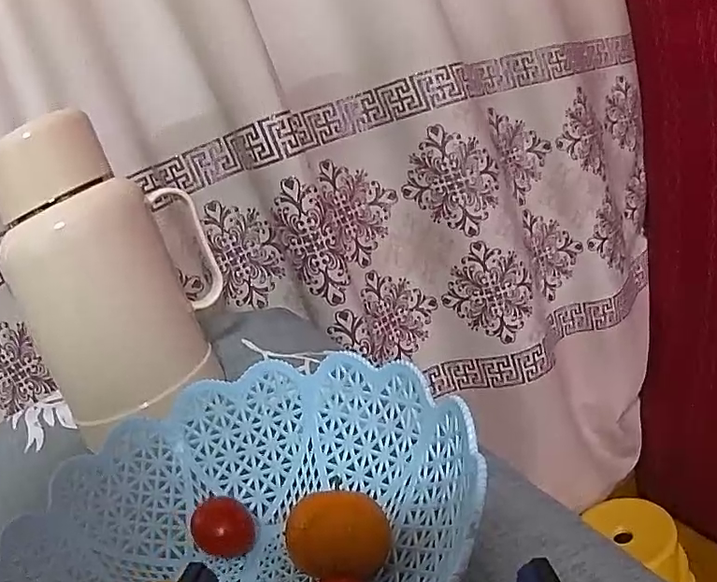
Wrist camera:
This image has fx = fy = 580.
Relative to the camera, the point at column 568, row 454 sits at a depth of 899 mm.
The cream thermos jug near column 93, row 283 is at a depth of 361 mm.
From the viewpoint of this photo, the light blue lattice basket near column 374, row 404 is 246 mm away.
